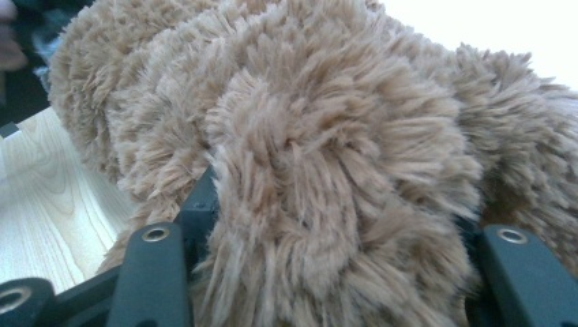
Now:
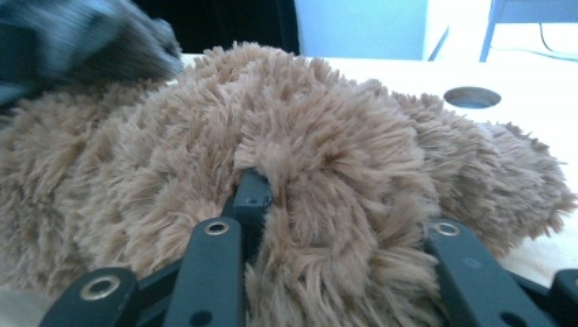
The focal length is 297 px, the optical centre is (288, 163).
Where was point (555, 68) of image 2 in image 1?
out of view
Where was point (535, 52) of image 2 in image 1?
out of view
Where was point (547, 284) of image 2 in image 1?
out of view
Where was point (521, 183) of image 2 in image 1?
out of view
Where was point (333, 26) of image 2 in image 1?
out of view
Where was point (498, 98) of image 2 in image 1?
out of view
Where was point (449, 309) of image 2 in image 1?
on the gripper
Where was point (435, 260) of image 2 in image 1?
on the gripper
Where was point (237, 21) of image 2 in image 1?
out of view
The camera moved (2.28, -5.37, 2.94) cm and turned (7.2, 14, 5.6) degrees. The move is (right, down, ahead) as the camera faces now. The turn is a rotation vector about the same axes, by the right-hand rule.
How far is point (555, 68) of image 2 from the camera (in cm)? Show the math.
Same point in image 1: out of view, so can't triangulate
Depth ≈ 30.2 cm
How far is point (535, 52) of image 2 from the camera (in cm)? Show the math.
Same point in image 1: out of view, so can't triangulate
Depth ≈ 157.1 cm
